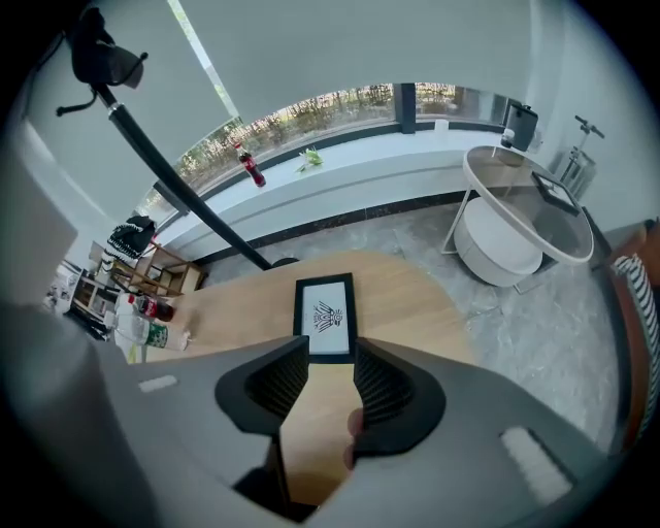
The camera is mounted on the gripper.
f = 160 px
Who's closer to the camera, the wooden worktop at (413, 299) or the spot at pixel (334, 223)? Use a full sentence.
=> Checking the wooden worktop at (413, 299) against the spot at pixel (334, 223), the one with less depth is the wooden worktop at (413, 299).
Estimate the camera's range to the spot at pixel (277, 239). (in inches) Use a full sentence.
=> The range from the camera to the spot at pixel (277, 239) is 43.4 in.
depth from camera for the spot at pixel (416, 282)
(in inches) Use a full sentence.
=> From the viewpoint of this photo, the spot at pixel (416, 282) is 11.2 in away.
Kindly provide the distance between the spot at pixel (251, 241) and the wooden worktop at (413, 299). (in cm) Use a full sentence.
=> The real-world distance between the spot at pixel (251, 241) and the wooden worktop at (413, 299) is approximately 113.1 cm.
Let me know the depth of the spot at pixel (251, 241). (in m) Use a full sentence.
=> Along the camera's viewing axis, the spot at pixel (251, 241) is 1.081 m out.
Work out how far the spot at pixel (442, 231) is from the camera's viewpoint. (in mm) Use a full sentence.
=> The spot at pixel (442, 231) lies at roughly 835 mm from the camera.
